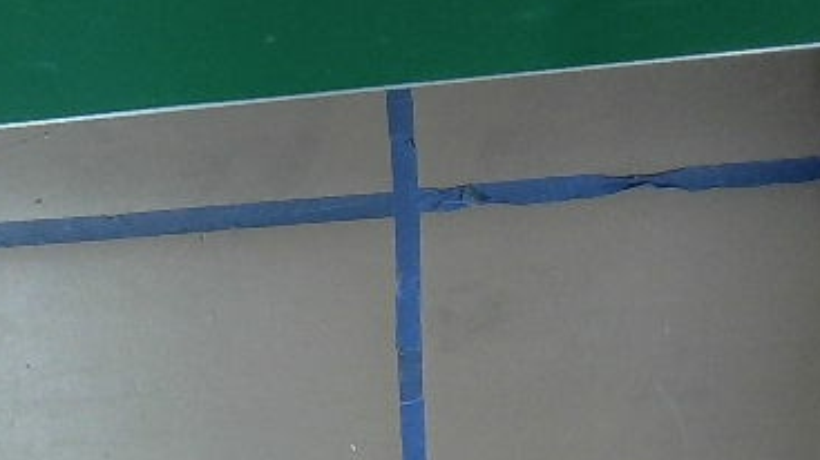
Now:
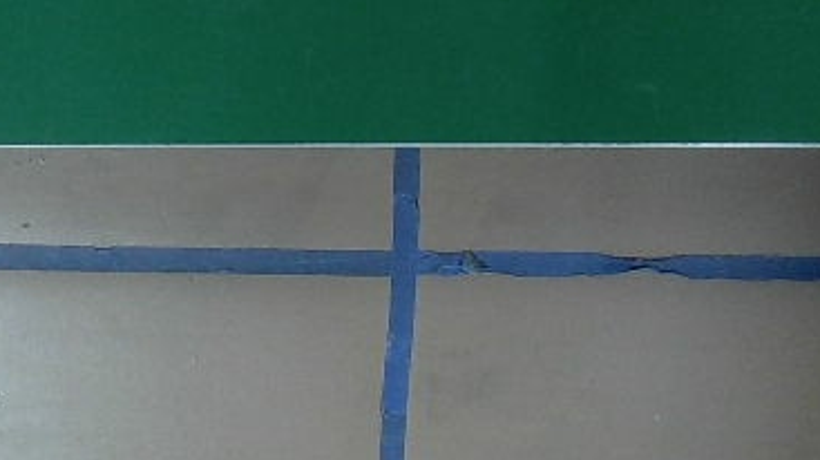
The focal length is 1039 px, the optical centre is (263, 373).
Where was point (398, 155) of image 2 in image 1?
[390, 97]
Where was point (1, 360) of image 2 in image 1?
[27, 333]
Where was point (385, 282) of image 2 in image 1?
[389, 223]
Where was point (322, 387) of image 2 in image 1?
[338, 330]
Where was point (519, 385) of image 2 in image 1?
[529, 311]
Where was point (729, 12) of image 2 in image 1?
out of view
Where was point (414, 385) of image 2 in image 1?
[426, 320]
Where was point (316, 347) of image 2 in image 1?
[328, 292]
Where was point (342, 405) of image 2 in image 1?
[359, 346]
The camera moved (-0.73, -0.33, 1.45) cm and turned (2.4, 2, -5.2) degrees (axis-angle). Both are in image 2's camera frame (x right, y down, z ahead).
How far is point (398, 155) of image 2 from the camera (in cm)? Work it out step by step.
In image 1: (390, 97)
Lens distortion: small
Corrected for the turn = (390, 97) rotated by (-2.4, -2, 5.2) degrees = (374, 155)
Parallax in x = 374 - 398 = -24 px
Pixels from centre = 374 - 263 = 111 px
Depth = (focal length × move right - pixels from centre × move ahead) / parallax = (1039 × (-0.73) - 111 × 1.45) / (-24) = (-758.47 - 160.95) / (-24) = -919.42 / (-24) = 38.3 cm
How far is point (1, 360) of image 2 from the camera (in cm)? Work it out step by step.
In image 1: (27, 333)
Lens distortion: small
Corrected for the turn = (27, 333) rotated by (-2.4, -2, 5.2) degrees = (-8, 353)
Parallax in x = -8 - 1 = -9 px, too small to triangulate
Depth ≈ 41.5 cm
